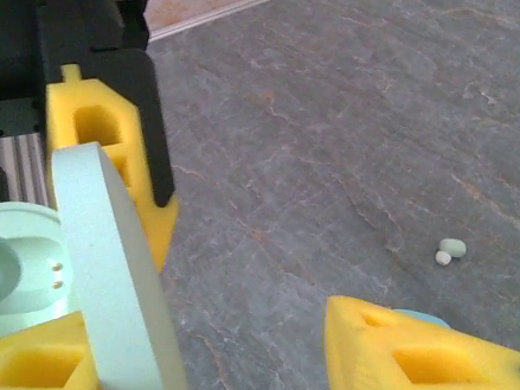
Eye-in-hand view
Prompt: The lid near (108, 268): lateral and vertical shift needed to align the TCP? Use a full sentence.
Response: You point straight at the lid near (108, 268) after moving 19 mm to the left and 27 mm up.

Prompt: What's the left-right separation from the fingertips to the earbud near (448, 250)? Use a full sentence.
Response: The lateral move that lines the hand up with the earbud near (448, 250) is 181 mm to the right.

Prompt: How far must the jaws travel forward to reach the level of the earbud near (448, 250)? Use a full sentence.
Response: The forward offset of the earbud near (448, 250) from the gripper's fingertips along the tool axis is 247 mm.

